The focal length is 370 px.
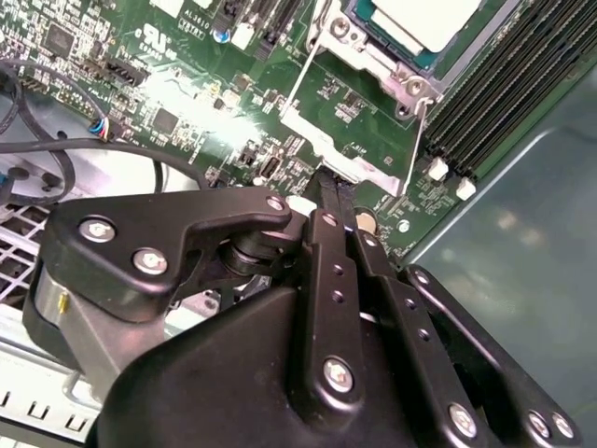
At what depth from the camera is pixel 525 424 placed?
77mm

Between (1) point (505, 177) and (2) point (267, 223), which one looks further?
(1) point (505, 177)

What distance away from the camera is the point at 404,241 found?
0.231 m

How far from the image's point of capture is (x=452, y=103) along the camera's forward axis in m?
0.186

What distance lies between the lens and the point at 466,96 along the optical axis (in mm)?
184

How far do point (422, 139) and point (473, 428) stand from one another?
15.7cm

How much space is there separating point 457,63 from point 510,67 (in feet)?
0.086

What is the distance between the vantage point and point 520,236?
6.76 inches

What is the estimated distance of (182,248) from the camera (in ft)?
0.255

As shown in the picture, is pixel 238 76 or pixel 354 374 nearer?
pixel 354 374

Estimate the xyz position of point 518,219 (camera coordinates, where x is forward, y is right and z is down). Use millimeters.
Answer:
(178, 107, -1)

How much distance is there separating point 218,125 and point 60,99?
0.268ft

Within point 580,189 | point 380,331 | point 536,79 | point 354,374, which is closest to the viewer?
point 354,374

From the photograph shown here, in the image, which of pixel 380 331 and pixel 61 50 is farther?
pixel 61 50

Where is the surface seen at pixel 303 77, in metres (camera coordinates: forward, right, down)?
(0.182, 0.003, -0.072)

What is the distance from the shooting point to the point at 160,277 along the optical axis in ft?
0.224

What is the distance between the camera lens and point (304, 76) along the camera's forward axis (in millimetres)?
182

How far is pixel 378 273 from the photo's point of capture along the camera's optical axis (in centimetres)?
10.9

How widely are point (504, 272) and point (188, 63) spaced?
7.07 inches

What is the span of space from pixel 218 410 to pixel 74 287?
1.40 inches

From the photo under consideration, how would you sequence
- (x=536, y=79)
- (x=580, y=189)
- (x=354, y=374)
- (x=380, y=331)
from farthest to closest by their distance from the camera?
(x=536, y=79)
(x=580, y=189)
(x=380, y=331)
(x=354, y=374)

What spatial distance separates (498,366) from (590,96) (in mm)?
155

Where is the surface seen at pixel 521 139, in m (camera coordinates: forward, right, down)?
(0.197, 0.121, -0.044)
